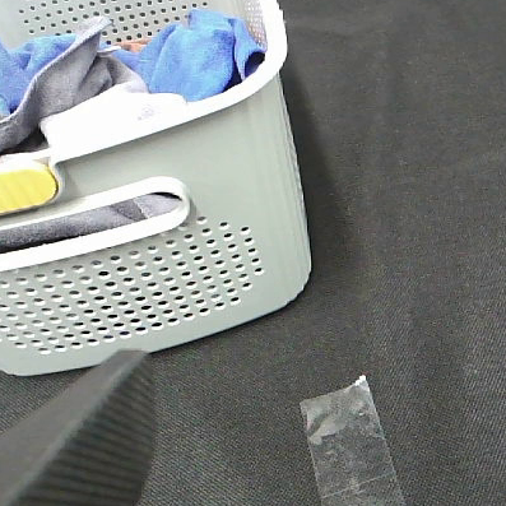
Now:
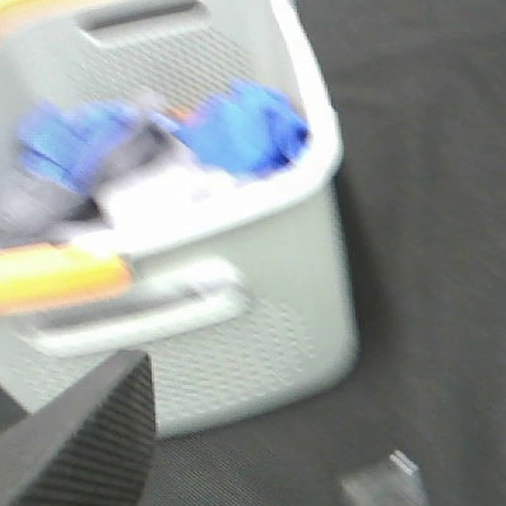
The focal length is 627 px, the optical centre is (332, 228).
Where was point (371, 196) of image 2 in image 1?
[333, 126]
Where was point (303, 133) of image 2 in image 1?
[260, 54]
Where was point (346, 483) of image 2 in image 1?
[301, 404]
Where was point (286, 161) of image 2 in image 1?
[239, 81]
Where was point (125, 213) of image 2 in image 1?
[67, 136]
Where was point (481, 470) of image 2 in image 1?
[437, 387]
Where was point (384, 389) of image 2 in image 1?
[342, 312]
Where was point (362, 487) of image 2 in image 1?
[318, 407]
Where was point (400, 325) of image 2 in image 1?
[360, 251]
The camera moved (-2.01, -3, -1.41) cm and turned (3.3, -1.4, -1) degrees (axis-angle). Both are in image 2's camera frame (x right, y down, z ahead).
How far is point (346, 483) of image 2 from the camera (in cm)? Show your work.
Same point in image 1: (301, 404)
Lens distortion: small
Corrected for the turn = (301, 404) rotated by (-3.3, 1.4, 1) degrees = (312, 443)
Shift in y = 443 - 483 = -40 px
Pixels from centre = 443 - 228 = 215 px
Depth = (focal length · move down - pixels from centre · move ahead) / shift = (627 · (-3) - 215 · (-1.41)) / (-40) = (-1881 - (-303.15)) / (-40) = -1577.85 / (-40) = 39.4 cm
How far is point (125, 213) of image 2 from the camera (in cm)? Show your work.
Same point in image 1: (67, 136)
Lens distortion: small
Corrected for the turn = (67, 136) rotated by (-3.3, 1.4, 1) degrees = (88, 169)
Shift in y = 169 - 213 = -44 px
Pixels from centre = 169 - 228 = -59 px
Depth = (focal length · move down - pixels from centre · move ahead) / shift = (627 · (-3) - (-59) · (-1.41)) / (-44) = (-1881 - 83.19) / (-44) = -1964.19 / (-44) = 44.6 cm
